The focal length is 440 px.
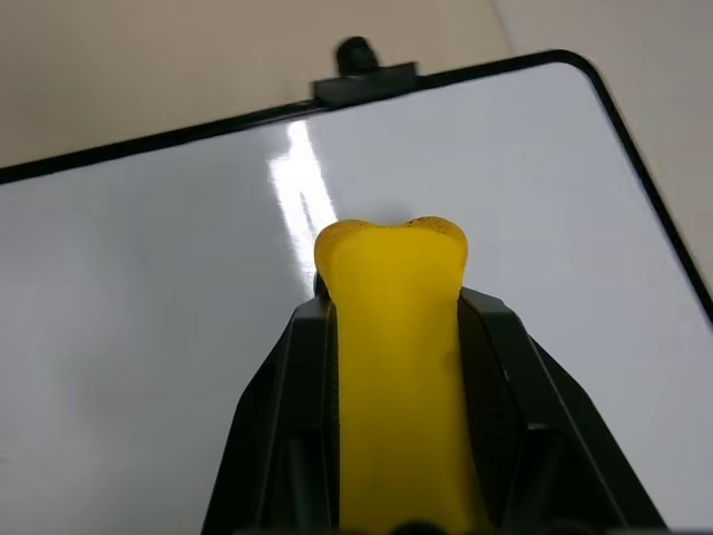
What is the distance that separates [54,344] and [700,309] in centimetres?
17.7

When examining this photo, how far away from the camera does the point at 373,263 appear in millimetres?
94

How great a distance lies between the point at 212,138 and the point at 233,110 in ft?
0.053

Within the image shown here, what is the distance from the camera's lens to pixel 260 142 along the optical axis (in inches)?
4.95

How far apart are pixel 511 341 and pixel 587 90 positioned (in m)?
0.108

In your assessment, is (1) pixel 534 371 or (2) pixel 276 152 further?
(2) pixel 276 152

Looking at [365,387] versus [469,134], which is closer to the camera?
[365,387]

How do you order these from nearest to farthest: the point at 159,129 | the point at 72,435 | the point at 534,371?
the point at 534,371 → the point at 72,435 → the point at 159,129

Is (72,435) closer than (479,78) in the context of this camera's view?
Yes

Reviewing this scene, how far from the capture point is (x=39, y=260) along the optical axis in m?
0.111

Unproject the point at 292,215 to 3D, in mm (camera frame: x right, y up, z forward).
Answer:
(-16, 14, 123)

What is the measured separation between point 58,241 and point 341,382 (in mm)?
85

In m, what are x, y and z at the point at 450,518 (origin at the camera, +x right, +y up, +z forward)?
(0.017, -0.043, 0.075)

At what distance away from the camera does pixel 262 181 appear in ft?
0.406

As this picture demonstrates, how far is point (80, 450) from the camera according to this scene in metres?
0.103

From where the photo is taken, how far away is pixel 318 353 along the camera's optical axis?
74 mm

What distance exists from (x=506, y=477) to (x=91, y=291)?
0.104m

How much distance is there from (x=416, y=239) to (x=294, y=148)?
5.1cm

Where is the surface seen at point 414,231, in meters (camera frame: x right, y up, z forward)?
(0.014, 0.008, 0.097)

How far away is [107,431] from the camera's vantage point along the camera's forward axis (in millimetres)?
104

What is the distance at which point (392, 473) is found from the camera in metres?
0.077

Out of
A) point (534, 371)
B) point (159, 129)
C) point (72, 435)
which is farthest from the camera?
point (159, 129)

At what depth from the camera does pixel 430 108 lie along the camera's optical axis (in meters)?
0.135
